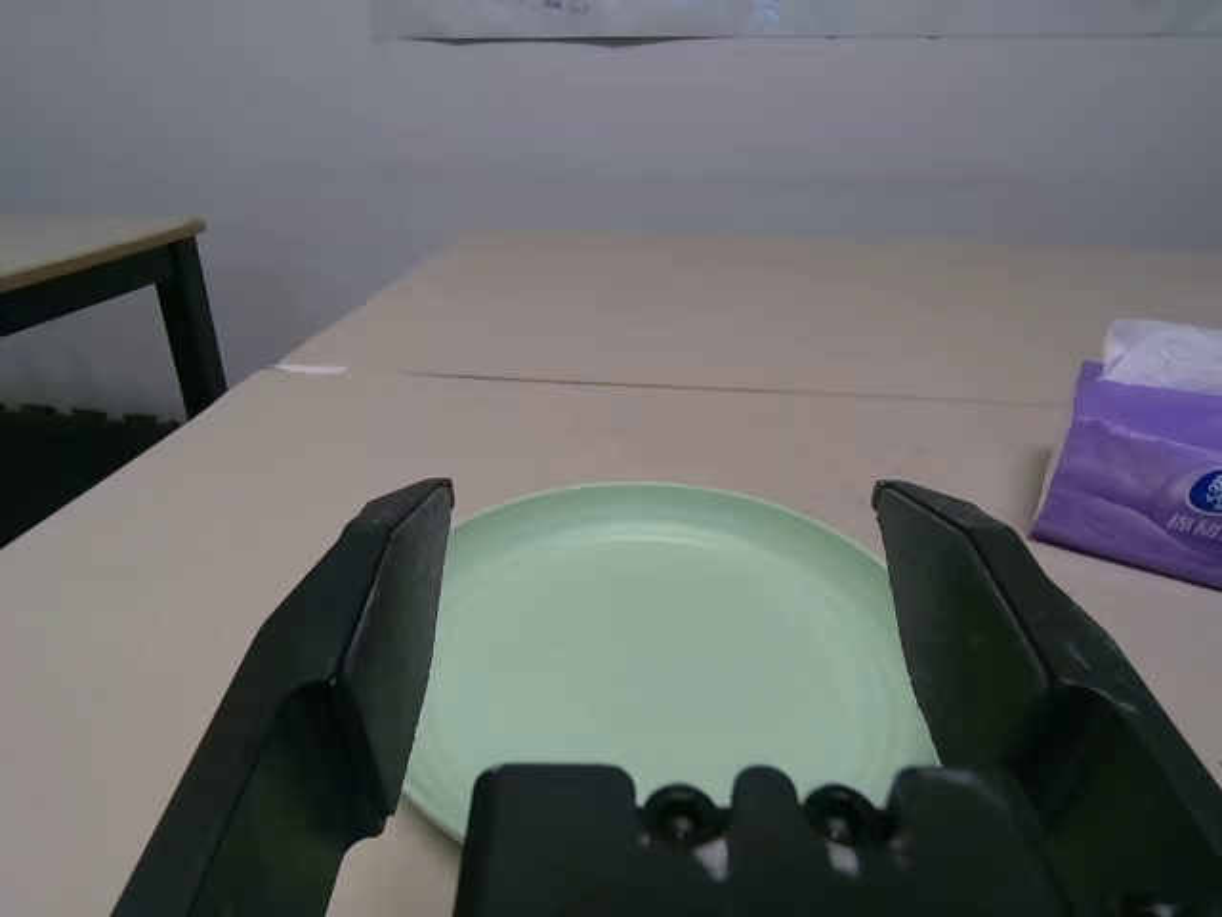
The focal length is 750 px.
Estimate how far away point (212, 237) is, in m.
1.521
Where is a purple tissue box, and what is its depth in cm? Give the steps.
Pixel: (1135, 491)
Opposite edges: (1125, 562), (1171, 390)
Apparent size = √((1171 - 1125)² + (562 - 390)²) = 178 px
Actual size ≈ 7.5 cm
Depth = focal length × actual size / apparent size = 750 × 7.5 / 178 = 31.6 cm
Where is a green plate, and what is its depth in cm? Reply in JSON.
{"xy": [676, 635], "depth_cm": 26.8}
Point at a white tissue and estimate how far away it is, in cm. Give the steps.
Pixel: (1159, 354)
Opposite edges: (1160, 386), (1168, 323)
Apparent size = √((1168 - 1160)² + (386 - 323)²) = 64 px
Actual size ≈ 2.8 cm
Depth = focal length × actual size / apparent size = 750 × 2.8 / 64 = 32.8 cm
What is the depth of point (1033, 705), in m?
0.079
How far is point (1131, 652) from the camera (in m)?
0.271
